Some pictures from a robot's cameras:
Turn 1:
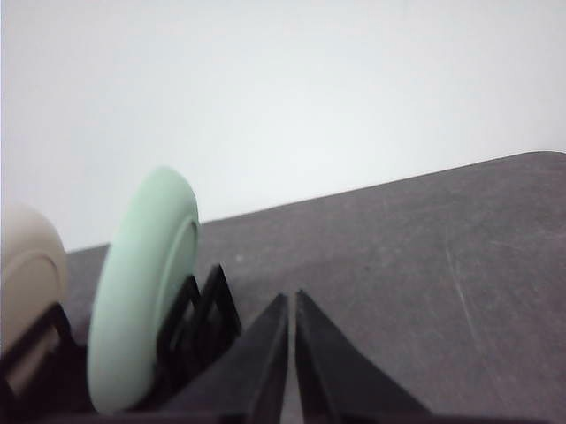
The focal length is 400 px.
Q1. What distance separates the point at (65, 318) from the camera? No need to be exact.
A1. approximately 411mm

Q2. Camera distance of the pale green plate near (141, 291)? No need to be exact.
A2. approximately 259mm

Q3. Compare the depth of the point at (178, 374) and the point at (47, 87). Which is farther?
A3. the point at (47, 87)

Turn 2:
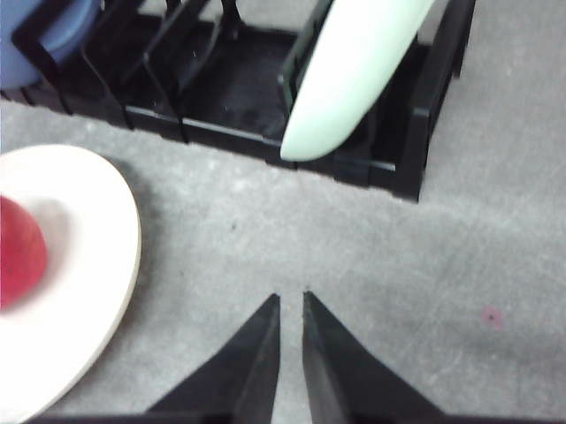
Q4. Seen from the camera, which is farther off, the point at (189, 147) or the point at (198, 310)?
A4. the point at (189, 147)

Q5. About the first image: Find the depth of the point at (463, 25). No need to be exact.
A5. approximately 637mm

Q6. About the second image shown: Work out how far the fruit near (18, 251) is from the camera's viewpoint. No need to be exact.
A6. approximately 237mm

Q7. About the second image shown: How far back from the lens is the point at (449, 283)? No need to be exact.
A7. approximately 218mm

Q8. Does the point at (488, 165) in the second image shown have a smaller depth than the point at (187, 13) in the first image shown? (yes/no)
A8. yes

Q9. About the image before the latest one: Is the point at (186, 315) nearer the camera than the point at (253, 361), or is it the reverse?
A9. the point at (253, 361)

